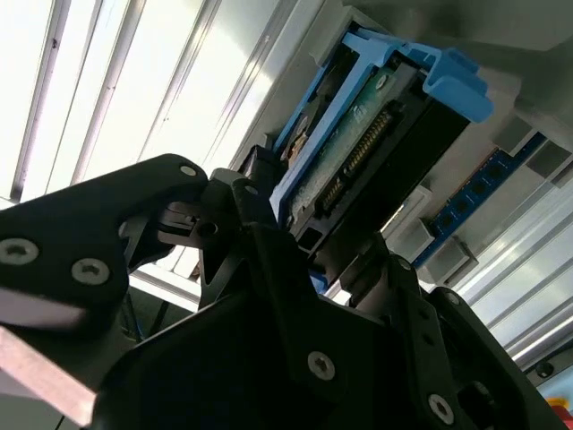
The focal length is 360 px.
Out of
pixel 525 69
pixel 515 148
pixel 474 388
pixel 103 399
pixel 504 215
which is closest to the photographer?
pixel 103 399

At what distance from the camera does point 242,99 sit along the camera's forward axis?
247mm

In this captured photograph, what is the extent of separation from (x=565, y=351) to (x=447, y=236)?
0.23 m

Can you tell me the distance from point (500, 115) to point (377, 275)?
0.634 ft

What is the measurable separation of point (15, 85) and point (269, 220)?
0.25 metres

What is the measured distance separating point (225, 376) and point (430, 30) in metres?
0.23

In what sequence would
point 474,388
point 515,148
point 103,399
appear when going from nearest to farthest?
point 103,399 → point 474,388 → point 515,148

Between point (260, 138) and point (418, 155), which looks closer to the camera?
point (418, 155)

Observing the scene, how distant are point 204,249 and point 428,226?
22.1cm

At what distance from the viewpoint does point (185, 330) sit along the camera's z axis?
6.8 cm

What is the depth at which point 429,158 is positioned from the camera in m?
0.10

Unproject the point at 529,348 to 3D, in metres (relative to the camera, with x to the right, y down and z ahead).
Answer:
(0.258, 0.143, 0.370)

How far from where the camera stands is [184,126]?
25.8cm

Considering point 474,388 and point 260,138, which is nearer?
point 474,388

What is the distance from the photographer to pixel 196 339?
0.218 feet

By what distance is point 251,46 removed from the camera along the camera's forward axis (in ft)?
0.75

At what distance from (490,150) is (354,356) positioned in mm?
235

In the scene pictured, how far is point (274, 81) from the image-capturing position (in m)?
0.24

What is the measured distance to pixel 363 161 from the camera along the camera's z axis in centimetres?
11.0

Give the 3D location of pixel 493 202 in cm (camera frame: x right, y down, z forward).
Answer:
(16.3, -0.8, 27.6)

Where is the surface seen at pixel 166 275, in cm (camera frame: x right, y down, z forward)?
(-11.0, 5.7, 32.8)

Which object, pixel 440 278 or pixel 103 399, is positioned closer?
pixel 103 399

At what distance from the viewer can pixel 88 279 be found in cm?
6.3
